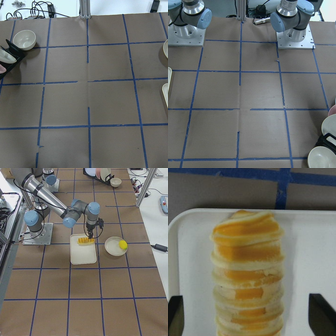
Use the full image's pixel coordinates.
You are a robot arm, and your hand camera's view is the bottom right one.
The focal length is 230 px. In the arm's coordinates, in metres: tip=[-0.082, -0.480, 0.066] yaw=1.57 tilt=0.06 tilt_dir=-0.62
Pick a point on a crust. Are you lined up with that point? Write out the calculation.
Crust: pixel (246, 318)
Where the gripper would land: (243, 281)
Offset right in the picture ≈ 0.003 m
Offset up in the picture ≈ -0.035 m
Picture right, in the arm's axes = (cos(yaw), sin(yaw)) = (cos(1.57), sin(1.57)) = (0.001, 1.000)
Picture up, in the arm's axes = (-sin(yaw), cos(yaw)) = (-1.000, 0.001)
Move = offset right * picture right + offset up * picture up = 0.003 * (0.001, 1.000) + (-0.035) * (-1.000, 0.001) = (0.035, 0.003) m
Target = tip + move = (-0.082, -0.480) + (0.035, 0.003) = (-0.047, -0.477) m
Distance to move = sqrt(0.035^2 + 0.003^2) = 0.035 m
Lined up (within 0.02 m)? 0.035 >= 0.02, so no
